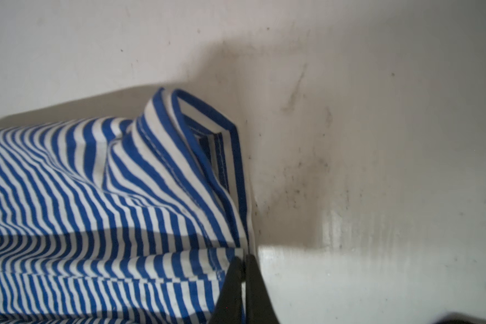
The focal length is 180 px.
Input: If we only count the gripper's forward direction, how far is the striped cloth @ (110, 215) from the fingertips? No need to be exact.
Output: about 2 cm
Input: Alignment to the striped cloth, two components please: lateral and vertical. No need to be exact.
Output: left 8 cm, up 1 cm
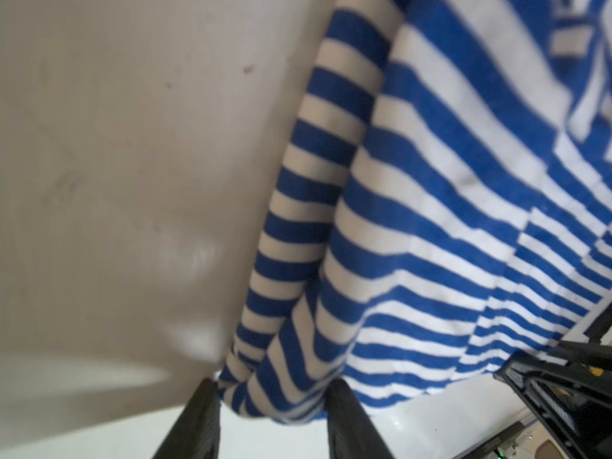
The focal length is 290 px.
Input: Alignment to the striped cloth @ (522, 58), two components please: lateral and vertical. No need to be exact.
Output: right 4 cm, up 9 cm
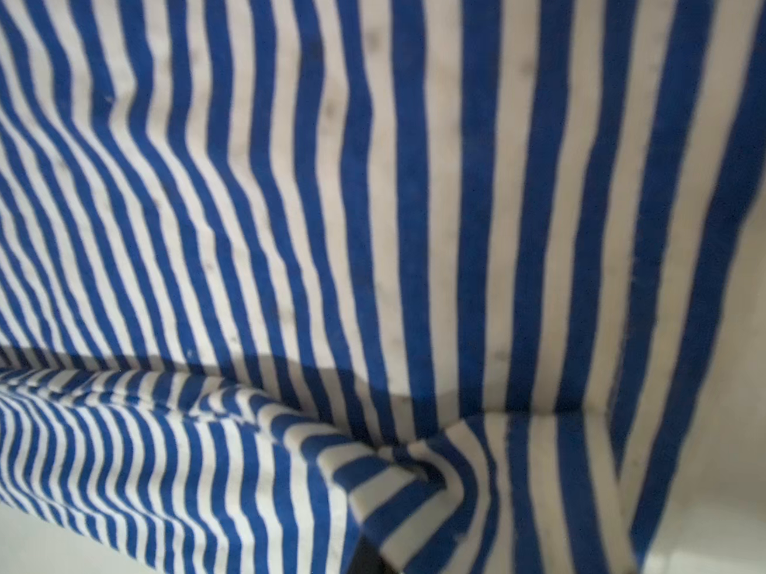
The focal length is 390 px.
Input: Alignment to the striped cloth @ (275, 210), two components please: lateral and vertical. No need to be exact.
Output: left 3 cm, up 6 cm
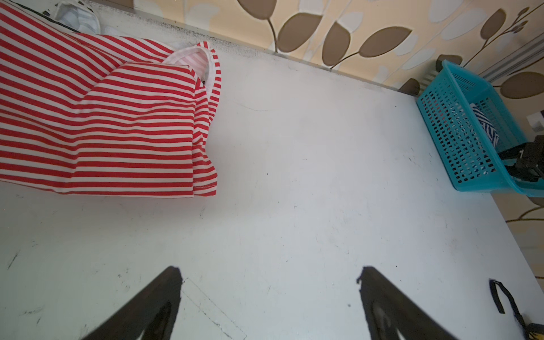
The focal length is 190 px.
Input: Alignment to the striped cloth @ (108, 104), two components please: lateral and vertical. No need to be exact.
Output: left 18 cm, up 5 cm
